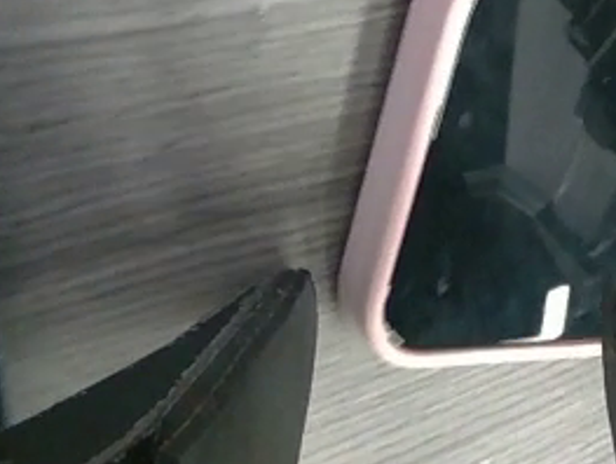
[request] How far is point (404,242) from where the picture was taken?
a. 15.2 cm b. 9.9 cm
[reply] a
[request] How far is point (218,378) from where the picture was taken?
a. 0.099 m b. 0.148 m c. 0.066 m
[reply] a
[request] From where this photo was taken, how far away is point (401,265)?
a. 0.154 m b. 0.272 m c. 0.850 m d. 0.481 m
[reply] a
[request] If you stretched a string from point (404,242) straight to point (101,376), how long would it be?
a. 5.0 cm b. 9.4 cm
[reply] a
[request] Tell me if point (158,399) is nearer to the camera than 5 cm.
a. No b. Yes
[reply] a
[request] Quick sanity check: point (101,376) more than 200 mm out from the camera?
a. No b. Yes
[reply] a
